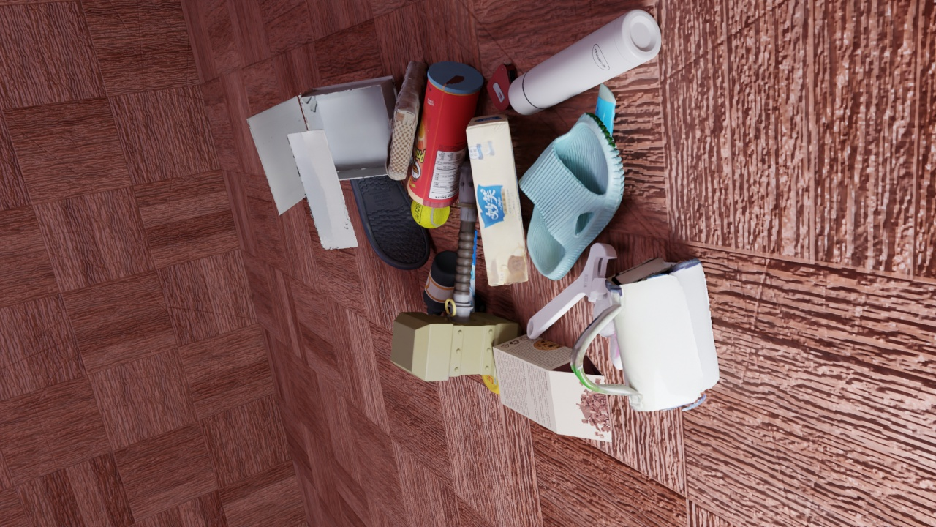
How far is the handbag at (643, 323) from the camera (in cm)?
69.6
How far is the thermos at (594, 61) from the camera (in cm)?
76.8
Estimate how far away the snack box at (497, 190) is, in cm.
90.3
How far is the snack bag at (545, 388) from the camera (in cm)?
95.7
